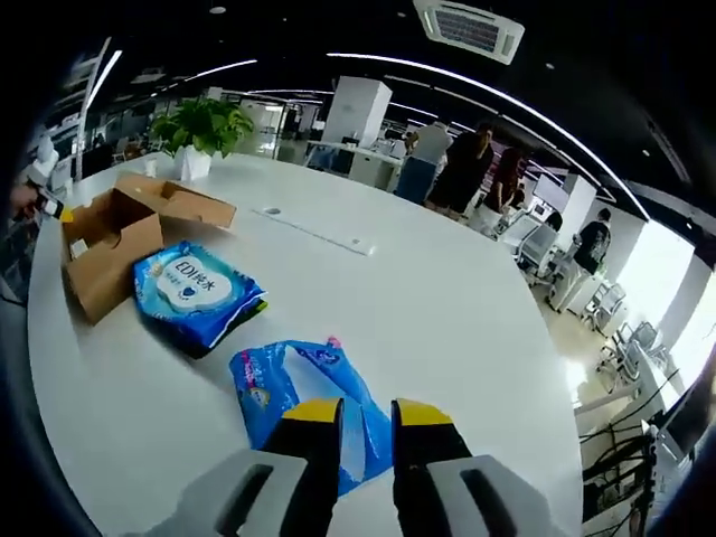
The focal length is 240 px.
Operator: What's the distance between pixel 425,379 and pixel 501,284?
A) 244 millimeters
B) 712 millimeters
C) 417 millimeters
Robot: C
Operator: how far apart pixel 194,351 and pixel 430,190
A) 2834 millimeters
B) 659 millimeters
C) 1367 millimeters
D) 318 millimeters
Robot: A
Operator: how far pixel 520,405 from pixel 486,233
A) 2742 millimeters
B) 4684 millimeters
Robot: A
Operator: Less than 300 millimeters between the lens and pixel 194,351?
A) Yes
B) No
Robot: A
